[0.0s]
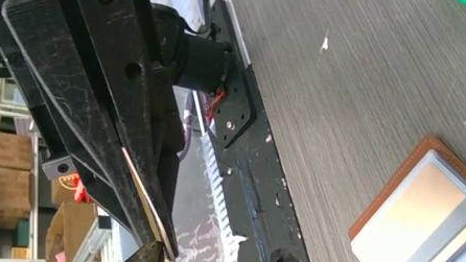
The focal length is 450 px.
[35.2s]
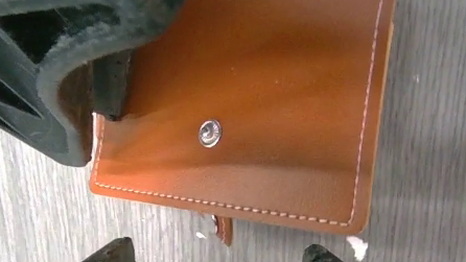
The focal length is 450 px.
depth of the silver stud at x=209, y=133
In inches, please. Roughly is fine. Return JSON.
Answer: {"result_in": 6}
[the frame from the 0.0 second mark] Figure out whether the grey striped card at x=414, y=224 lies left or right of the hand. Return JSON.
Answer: {"result": "right"}
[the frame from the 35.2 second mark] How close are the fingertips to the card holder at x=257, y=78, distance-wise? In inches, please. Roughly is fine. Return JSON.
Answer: {"result_in": 2}
